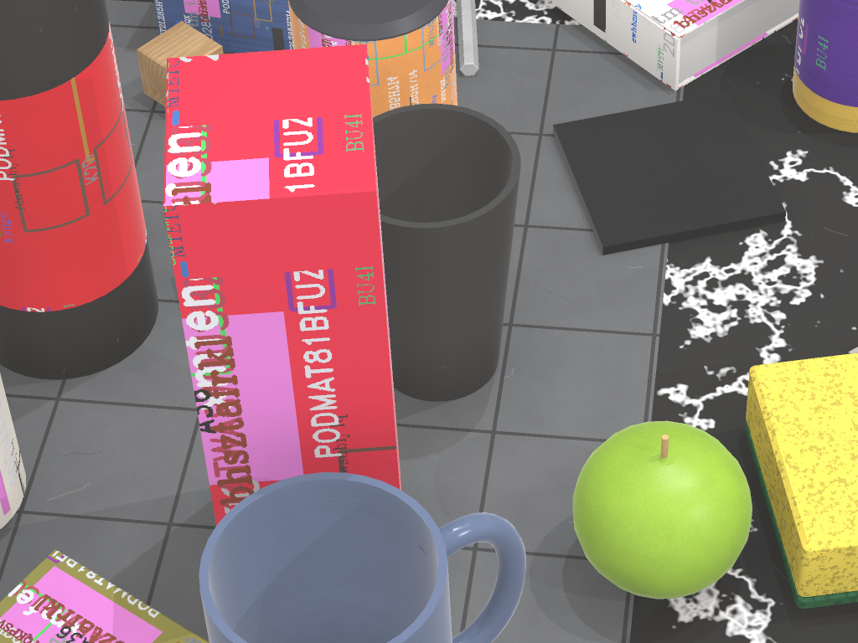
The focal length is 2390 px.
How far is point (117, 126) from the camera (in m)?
0.917
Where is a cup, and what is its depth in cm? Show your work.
Pixel: (447, 257)
Edges: (443, 103), (466, 395)
Span in the image = sqrt((466 - 443)^2 + (395 - 103)^2) = 293 px
Real span ≈ 11.9 cm
Depth = focal length * real span / span in the image = 2390 * 11.9 / 293 = 97.1 cm
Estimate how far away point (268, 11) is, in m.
1.093
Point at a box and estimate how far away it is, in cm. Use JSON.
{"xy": [280, 265], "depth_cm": 75.3}
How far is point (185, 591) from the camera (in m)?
0.899
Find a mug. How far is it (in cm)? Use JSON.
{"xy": [347, 567], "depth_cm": 82.9}
